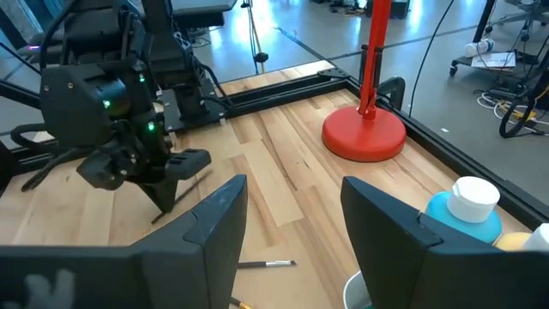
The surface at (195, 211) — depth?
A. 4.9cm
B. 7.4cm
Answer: B. 7.4cm
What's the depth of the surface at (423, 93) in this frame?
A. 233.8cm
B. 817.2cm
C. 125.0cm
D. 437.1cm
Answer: A. 233.8cm
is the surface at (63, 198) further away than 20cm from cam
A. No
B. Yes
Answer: B. Yes
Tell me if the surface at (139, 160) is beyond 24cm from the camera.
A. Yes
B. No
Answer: A. Yes
